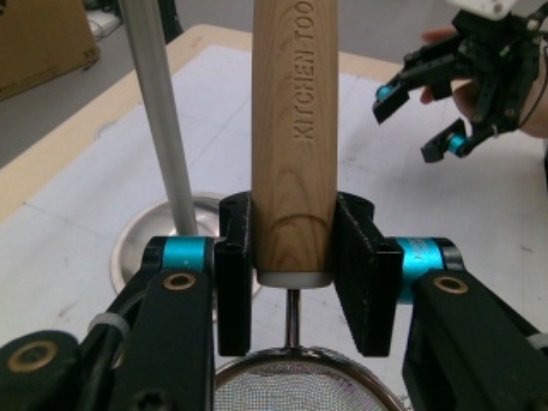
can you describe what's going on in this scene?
a black gripper with teal accents is holding a mesh strainer by its wooden handle over a white-topped table. a round metal dish sits behind it on the left near a metal pole. at the upper right there's a hand next to another black and teal gripper.

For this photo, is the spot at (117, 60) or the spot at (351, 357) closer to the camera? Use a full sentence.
Between the spot at (117, 60) and the spot at (351, 357), the one more in the foreground is the spot at (351, 357).

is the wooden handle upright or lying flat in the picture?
it looks upright in the picture, running straight up from the gripper jaws.

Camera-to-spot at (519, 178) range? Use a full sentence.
From where the picture was taken, the spot at (519, 178) is about 43.6 centimetres away.

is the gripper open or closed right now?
it's closed around a wooden handle, with a jaw on each side.

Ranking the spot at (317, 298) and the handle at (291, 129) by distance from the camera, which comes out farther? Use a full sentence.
Given the spot at (317, 298) and the handle at (291, 129), the farther one from the lens is the spot at (317, 298).

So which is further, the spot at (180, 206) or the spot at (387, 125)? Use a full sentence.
Depth comparison of the spot at (180, 206) and the spot at (387, 125): the farther is the spot at (387, 125).

